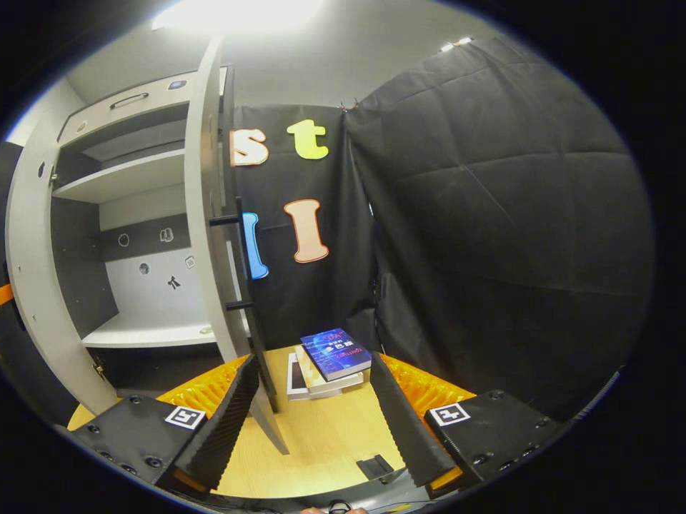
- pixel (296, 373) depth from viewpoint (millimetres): 662
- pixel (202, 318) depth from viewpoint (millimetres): 491
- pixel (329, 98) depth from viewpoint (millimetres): 1055
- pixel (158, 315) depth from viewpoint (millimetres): 482
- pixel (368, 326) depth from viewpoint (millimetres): 1108
